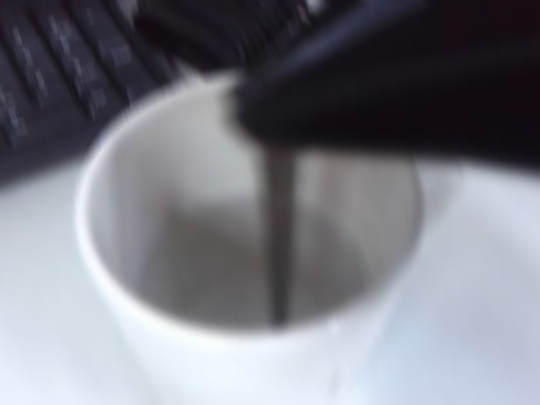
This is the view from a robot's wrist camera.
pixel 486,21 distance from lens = 9.7 centimeters
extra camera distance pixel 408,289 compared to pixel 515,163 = 17.3 centimeters
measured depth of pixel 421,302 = 27.4 centimeters
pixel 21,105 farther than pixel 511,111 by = 20.2 centimeters
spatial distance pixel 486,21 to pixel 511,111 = 1.8 centimeters
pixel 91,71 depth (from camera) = 32.3 centimeters
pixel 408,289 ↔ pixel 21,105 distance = 20.3 centimeters
